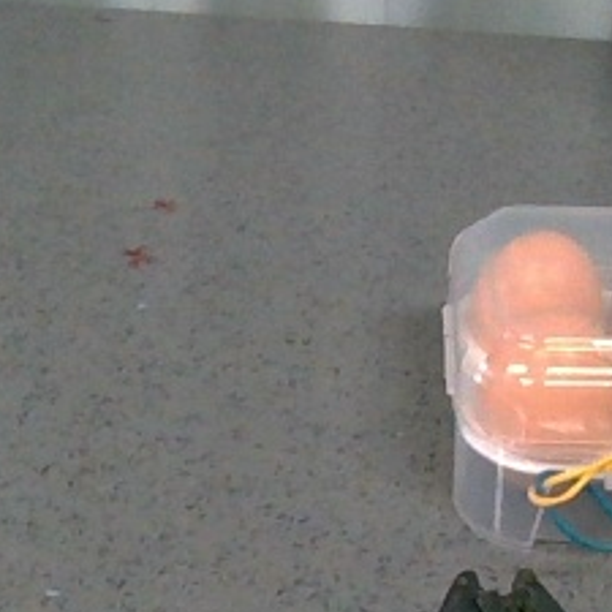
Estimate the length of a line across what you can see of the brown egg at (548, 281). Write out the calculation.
Real size ~ 3.8 cm
Endpoints: (476, 287), (598, 277)
Size in the image = sqrt((598 - 476)**2 + (287 - 277)**2) = 122 px
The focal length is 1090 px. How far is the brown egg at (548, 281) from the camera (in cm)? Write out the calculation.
Distance = focal length * real size / size in the image = 1090 * 3.8 / 122 = 34.0 cm
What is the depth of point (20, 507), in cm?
31.6
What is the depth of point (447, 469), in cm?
34.1
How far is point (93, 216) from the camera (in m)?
0.473
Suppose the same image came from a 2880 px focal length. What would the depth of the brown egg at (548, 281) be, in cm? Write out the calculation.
Distance = focal length * real size / size in the image = 2880 * 3.8 / 122 = 89.7 cm
